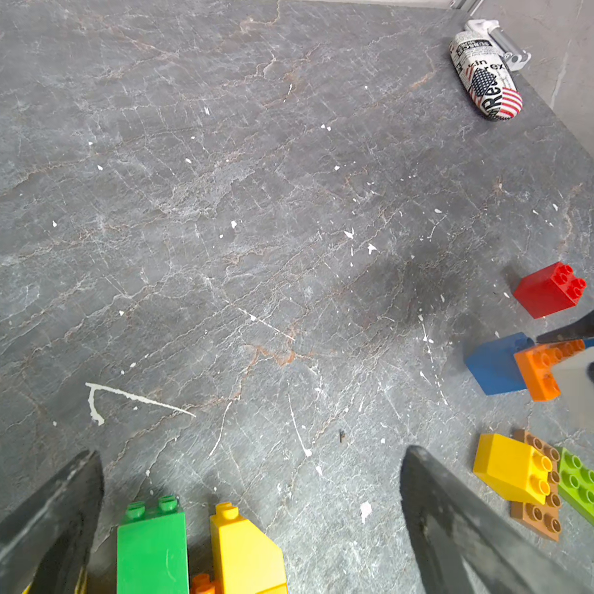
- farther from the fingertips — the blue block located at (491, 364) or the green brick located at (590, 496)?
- the green brick
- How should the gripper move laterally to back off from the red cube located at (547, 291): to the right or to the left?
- left
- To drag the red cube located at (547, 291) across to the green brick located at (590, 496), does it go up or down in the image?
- down
